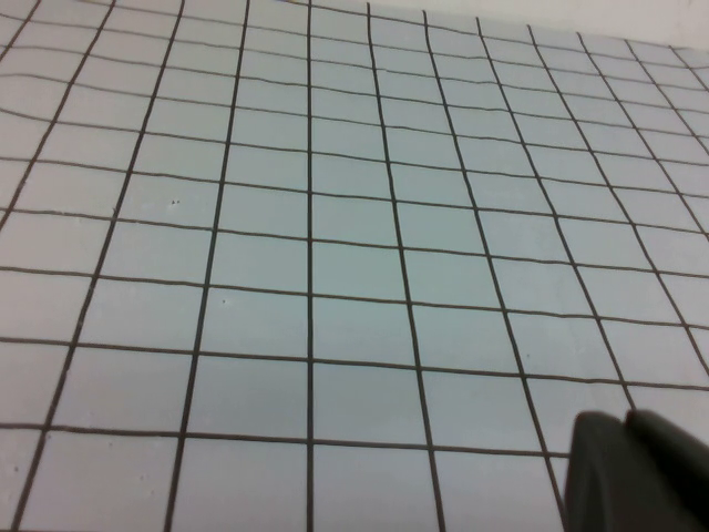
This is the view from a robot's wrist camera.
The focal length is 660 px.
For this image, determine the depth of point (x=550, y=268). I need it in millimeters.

about 452 millimeters

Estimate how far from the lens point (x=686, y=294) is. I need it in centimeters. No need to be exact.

about 46 centimeters

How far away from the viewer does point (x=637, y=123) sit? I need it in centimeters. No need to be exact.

about 64 centimeters

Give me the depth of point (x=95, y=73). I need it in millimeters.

about 508 millimeters

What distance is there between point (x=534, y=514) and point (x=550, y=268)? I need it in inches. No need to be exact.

about 7 inches

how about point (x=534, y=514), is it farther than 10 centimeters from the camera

yes

